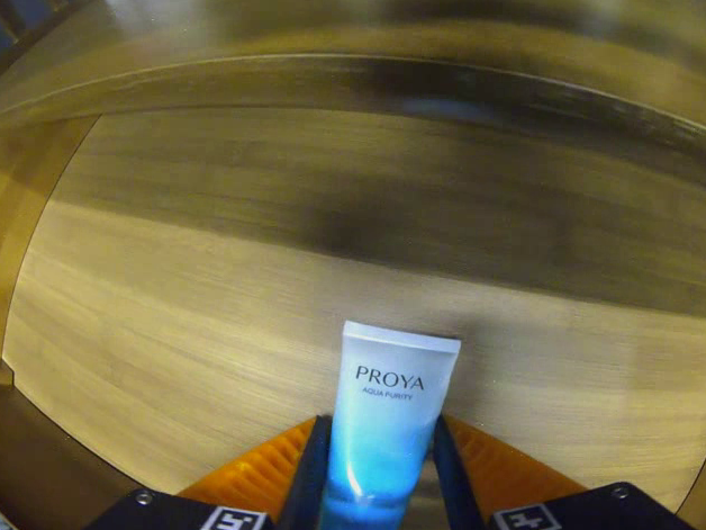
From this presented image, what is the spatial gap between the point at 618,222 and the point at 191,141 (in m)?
0.256

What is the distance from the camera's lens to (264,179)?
7.45 inches

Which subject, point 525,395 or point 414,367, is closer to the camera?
point 414,367

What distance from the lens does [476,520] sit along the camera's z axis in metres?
0.066

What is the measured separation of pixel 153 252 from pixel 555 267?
8.21 inches

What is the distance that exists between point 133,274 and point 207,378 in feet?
0.272

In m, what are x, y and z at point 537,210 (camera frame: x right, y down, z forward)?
(0.089, -0.030, 0.161)

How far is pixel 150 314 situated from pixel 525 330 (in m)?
0.185

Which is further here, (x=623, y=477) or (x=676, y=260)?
(x=676, y=260)

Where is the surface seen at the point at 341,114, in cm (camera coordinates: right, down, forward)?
(-0.8, -10.0, 19.7)

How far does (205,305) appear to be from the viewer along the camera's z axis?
171 mm

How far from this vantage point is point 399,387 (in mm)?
112

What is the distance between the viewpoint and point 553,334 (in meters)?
0.142

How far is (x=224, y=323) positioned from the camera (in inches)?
6.55

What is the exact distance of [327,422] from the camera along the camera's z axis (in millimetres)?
139

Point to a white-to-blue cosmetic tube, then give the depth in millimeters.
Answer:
(385, 412), 112 millimeters

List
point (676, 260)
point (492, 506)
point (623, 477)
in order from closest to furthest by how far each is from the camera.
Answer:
1. point (492, 506)
2. point (623, 477)
3. point (676, 260)

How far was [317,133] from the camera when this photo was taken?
0.194m
